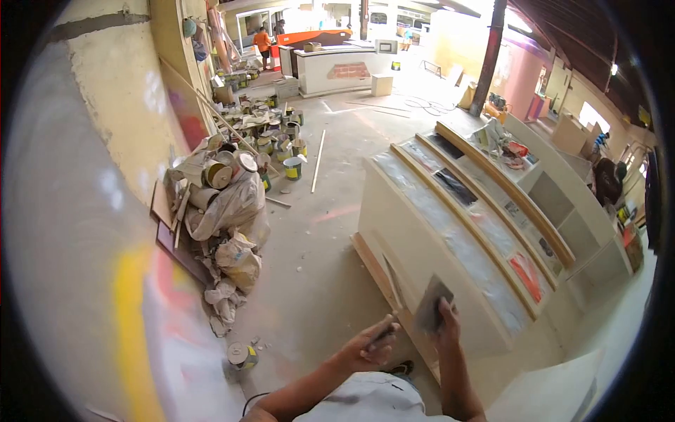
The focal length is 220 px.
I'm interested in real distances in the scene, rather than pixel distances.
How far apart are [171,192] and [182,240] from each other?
0.382 m

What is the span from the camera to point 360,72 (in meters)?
3.723

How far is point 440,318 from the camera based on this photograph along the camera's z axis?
0.340m

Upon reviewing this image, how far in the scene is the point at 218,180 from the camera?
1172mm

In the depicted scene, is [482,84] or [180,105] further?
[482,84]

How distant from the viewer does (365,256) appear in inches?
63.11

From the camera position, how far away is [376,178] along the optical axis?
44.22 inches

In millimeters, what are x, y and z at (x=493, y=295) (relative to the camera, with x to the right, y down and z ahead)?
(621, 365, 611)

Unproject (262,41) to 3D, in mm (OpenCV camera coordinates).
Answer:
(-2047, -4538, 4608)

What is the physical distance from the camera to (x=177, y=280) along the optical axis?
93.1 cm

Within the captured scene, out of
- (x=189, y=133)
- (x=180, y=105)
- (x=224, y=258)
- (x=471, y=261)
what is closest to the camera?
(x=471, y=261)

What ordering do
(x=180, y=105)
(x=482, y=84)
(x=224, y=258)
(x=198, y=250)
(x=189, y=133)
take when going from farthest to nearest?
1. (x=482, y=84)
2. (x=189, y=133)
3. (x=180, y=105)
4. (x=224, y=258)
5. (x=198, y=250)

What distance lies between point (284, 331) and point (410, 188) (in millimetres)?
1249

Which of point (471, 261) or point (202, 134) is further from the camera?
point (202, 134)

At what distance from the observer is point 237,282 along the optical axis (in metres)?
1.377

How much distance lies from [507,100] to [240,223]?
217.23 inches

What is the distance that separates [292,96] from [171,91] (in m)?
2.638

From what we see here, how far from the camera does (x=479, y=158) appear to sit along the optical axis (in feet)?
3.354

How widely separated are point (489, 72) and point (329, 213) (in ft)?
13.347

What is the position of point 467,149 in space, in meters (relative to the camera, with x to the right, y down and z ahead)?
(0.795, -0.313, 1.083)

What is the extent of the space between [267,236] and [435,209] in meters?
1.343

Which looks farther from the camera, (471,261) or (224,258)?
(224,258)

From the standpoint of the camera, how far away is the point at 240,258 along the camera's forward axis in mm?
1325
